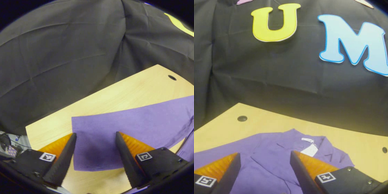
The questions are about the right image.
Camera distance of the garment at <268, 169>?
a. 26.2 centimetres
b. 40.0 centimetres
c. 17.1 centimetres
a
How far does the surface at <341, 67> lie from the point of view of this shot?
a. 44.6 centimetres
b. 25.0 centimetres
a
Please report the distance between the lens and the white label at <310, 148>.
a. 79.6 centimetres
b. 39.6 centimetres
b
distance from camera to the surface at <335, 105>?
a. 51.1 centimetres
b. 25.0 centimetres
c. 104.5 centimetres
a
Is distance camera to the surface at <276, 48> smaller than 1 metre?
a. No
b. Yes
b
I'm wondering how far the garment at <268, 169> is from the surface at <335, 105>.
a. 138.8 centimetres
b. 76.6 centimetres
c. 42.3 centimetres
c
